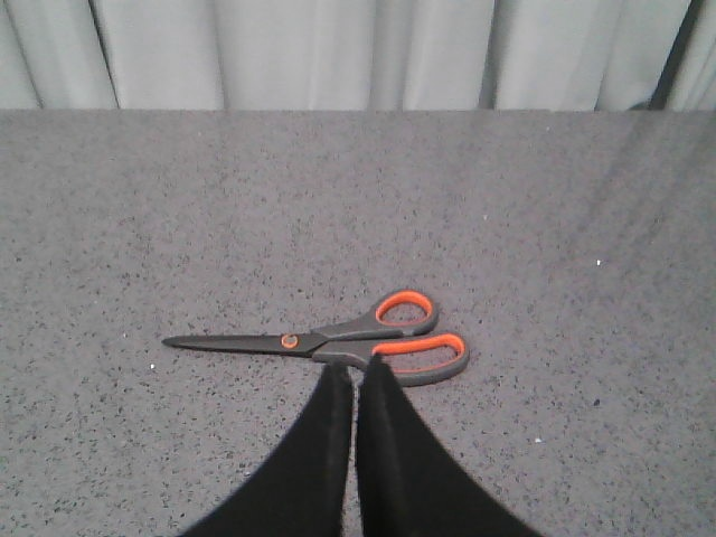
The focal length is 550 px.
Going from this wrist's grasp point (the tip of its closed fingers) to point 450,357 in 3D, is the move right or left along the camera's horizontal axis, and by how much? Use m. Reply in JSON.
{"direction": "right", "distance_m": 0.063}

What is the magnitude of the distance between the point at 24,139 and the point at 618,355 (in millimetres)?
533

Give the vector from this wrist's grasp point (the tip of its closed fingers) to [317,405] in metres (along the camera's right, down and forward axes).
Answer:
(-0.007, -0.006, -0.024)

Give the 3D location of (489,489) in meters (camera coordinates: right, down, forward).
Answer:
(0.073, 0.137, 0.312)

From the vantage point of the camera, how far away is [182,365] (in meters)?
0.350

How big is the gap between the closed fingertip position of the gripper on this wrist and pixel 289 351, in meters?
0.250

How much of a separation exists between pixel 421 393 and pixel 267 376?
9.9 cm

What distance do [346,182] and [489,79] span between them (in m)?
0.252

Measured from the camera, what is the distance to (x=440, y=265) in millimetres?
444

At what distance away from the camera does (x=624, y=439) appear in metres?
0.346

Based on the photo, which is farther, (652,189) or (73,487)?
(652,189)

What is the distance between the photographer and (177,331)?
36.9 centimetres

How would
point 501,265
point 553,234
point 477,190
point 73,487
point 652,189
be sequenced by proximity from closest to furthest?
point 73,487
point 501,265
point 553,234
point 477,190
point 652,189

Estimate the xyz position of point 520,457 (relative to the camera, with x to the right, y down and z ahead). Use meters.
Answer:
(0.096, 0.125, 0.329)

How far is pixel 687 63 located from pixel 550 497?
594mm

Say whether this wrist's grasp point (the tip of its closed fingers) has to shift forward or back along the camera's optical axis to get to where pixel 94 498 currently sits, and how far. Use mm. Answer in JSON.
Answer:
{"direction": "forward", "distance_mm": 170}

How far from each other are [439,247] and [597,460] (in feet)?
0.639

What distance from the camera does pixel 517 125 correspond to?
631mm

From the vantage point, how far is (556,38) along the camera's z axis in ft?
1.976

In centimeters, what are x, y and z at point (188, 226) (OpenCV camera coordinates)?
(-13.8, -1.6, 44.6)

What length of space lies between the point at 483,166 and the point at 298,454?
1.686 ft

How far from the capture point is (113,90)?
21.88 inches

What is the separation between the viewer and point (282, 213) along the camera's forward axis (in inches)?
18.59

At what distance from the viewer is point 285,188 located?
1.633ft

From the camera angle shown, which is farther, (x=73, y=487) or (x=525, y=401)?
(x=525, y=401)

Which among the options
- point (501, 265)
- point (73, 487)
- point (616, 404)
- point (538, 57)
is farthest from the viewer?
point (538, 57)

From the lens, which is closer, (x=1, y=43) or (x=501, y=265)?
(x=501, y=265)
